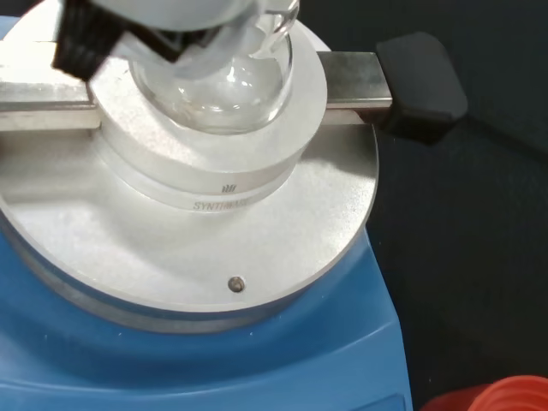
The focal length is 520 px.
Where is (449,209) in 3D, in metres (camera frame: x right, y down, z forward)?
(0.109, 0.002, 0.330)

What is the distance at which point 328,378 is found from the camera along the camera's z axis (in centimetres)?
19.7

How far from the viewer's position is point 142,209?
17.0 cm

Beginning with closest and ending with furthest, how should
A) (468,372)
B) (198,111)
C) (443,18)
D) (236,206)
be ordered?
(198,111) < (236,206) < (468,372) < (443,18)

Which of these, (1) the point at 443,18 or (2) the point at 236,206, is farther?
(1) the point at 443,18

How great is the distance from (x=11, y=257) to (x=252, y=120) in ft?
0.318

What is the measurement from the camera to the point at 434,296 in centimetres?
30.0

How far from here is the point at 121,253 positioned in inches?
6.37

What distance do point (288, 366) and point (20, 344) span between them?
0.091 m

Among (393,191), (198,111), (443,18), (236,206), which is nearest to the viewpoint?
(198,111)

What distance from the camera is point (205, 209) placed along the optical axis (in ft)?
0.571

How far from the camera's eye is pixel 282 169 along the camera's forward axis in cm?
17.6

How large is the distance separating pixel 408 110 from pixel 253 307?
0.091 m

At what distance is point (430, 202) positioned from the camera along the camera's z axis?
1.077 ft

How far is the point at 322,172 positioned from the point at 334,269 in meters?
0.047

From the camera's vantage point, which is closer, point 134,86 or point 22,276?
point 134,86

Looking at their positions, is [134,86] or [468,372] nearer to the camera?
[134,86]

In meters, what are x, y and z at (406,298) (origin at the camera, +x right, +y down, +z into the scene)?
(0.073, 0.052, 0.294)

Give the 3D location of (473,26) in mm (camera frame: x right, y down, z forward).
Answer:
(157, -144, 420)

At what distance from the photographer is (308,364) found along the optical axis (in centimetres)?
19.6

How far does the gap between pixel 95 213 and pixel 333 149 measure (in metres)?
0.092

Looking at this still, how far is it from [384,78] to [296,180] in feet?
0.165

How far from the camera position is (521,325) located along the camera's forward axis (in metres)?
0.308
